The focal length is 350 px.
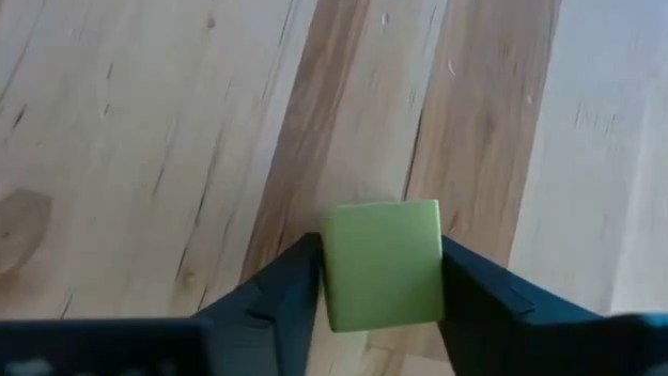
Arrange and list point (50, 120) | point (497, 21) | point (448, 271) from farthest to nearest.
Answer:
point (497, 21)
point (50, 120)
point (448, 271)

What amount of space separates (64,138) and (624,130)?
196mm

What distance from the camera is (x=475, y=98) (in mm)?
123

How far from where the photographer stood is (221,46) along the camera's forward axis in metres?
0.11

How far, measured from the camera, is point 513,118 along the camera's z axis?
125 millimetres

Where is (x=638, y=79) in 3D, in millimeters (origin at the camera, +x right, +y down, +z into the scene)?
(121, -43, 134)

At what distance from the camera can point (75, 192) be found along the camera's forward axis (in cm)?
10.4

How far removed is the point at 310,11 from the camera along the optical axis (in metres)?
0.12

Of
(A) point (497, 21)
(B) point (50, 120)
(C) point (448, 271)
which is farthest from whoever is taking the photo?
(A) point (497, 21)

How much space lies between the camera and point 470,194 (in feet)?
0.40

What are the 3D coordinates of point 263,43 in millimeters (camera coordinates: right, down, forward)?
(-23, -48, 115)

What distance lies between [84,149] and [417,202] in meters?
0.10

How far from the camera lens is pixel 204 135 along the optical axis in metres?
0.11

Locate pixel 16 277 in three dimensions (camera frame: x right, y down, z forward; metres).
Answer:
(-0.090, 0.025, 0.100)

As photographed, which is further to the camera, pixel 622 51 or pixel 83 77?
pixel 622 51

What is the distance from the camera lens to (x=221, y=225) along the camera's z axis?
0.357ft

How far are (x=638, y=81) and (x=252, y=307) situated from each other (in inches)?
6.52

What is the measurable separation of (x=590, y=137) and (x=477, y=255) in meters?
0.08

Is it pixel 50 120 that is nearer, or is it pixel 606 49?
pixel 50 120

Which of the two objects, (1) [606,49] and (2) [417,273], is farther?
(1) [606,49]

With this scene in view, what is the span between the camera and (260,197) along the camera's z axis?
11.1 centimetres

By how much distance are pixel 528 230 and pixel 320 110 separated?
8.5cm
